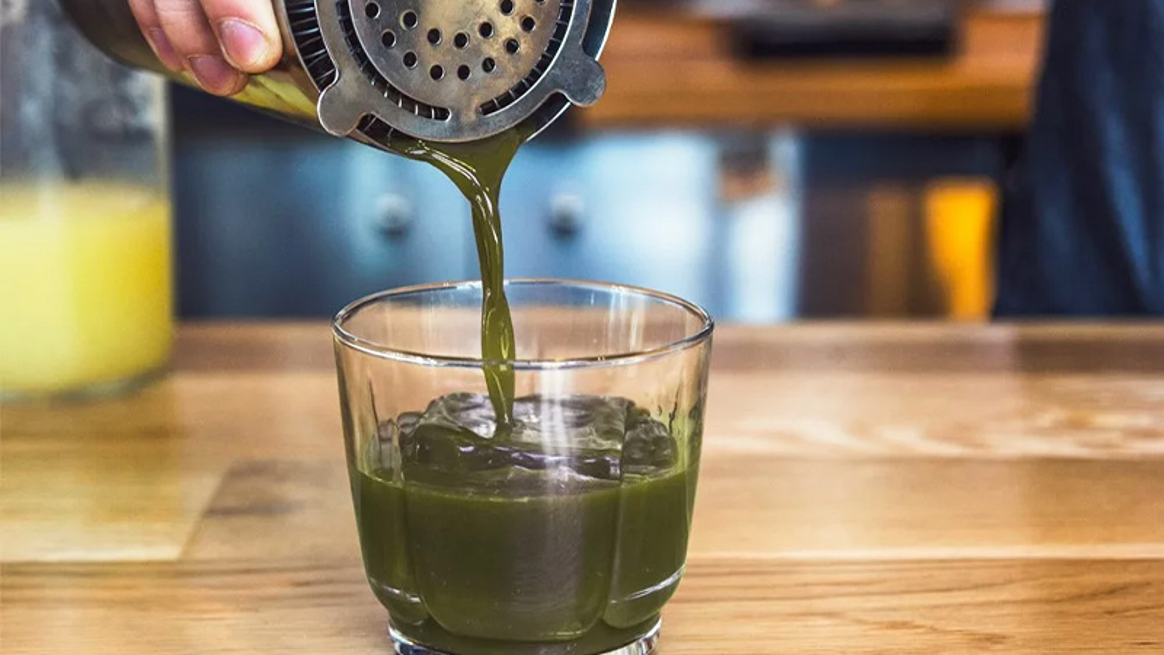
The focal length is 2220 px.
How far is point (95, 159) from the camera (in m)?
0.70
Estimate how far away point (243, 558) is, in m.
0.56
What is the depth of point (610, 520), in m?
0.49
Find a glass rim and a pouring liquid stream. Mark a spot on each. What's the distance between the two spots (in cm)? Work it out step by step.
Glass rim: pixel (521, 363), depth ≈ 47.1 cm
Pouring liquid stream: pixel (486, 227), depth ≈ 52.9 cm
Gap in the image plane ≈ 3.3 cm
Depth gap = 52.9 - 47.1 = 5.8 cm
Straight-line distance = sqrt(gap in the image plane^2 + depth gap^2) = sqrt(3.3^2 + 5.8^2) = 6.7 cm
